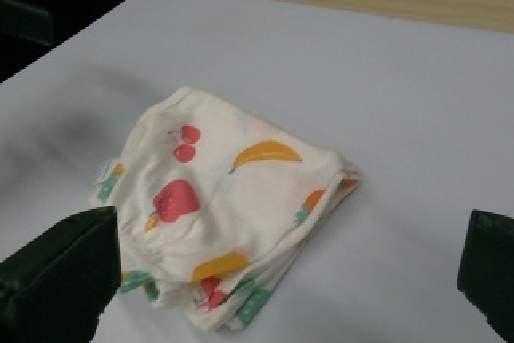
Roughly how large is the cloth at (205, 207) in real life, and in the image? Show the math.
Physical size: about 12.8 cm
Edge pixels: (144, 287), (270, 124)
Size in the image = sqrt((270 - 144)^2 + (287 - 124)^2) = 206 px
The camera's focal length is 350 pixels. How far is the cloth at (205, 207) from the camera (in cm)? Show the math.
Distance = focal length * physical size / size in the image = 350 * 12.8 / 206 = 21.7 cm
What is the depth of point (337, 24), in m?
0.33
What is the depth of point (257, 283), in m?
0.18
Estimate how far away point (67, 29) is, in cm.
52.5
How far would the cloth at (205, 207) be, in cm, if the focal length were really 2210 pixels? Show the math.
Distance = focal length * physical size / size in the image = 2210 * 12.8 / 206 = 137.3 cm
